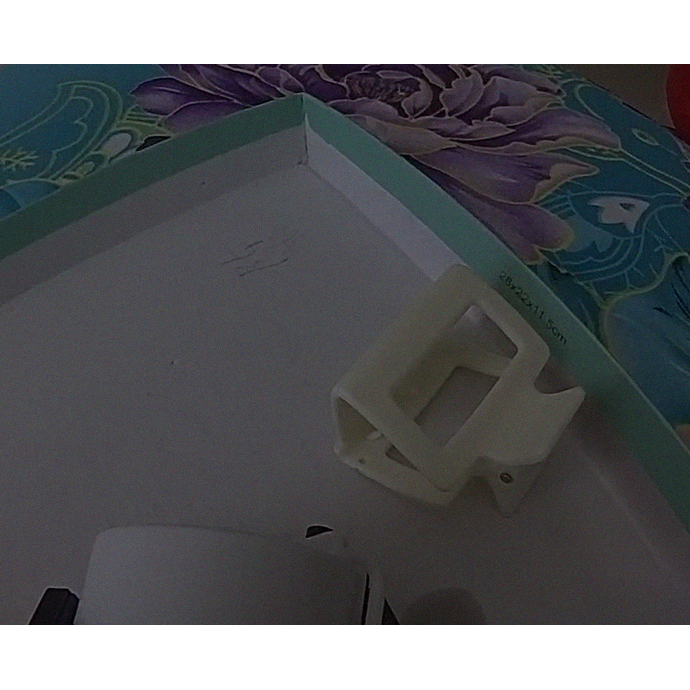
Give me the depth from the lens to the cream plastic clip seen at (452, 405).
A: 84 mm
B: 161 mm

B: 161 mm

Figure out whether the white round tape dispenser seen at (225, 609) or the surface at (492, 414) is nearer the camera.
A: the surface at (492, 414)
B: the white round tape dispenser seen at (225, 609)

B: the white round tape dispenser seen at (225, 609)

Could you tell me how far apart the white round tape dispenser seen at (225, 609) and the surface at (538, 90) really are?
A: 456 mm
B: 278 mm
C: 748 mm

B: 278 mm

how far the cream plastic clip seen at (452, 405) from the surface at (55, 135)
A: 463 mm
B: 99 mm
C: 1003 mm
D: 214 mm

D: 214 mm

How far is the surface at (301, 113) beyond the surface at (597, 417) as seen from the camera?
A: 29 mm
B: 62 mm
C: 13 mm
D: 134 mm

B: 62 mm

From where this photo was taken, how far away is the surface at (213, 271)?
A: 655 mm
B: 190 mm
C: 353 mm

B: 190 mm

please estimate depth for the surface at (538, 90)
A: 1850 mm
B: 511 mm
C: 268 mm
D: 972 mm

C: 268 mm

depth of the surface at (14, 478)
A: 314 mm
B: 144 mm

B: 144 mm

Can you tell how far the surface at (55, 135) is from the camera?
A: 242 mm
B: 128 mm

A: 242 mm

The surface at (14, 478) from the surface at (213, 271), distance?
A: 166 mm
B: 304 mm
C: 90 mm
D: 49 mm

C: 90 mm

